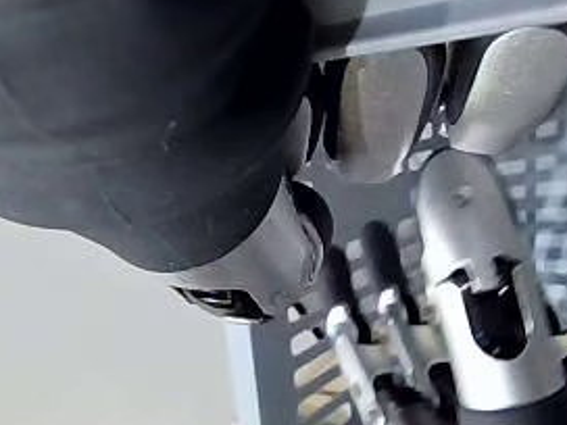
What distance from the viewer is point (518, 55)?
9.5 centimetres

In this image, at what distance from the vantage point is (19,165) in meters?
0.066

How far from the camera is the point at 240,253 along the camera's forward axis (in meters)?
0.090

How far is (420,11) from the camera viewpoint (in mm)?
72

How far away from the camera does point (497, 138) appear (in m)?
0.106

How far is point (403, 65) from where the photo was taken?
0.092 m

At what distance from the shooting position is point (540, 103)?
101mm

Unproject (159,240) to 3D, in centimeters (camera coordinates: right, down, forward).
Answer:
(-1.6, 0.4, 8.0)

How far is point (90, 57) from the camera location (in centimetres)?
5.5

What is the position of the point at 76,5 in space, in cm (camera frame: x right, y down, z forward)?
(-1.7, -1.7, 5.1)

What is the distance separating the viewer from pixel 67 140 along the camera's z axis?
0.062 m

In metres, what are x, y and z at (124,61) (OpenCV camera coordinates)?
(-0.014, -0.013, 0.056)
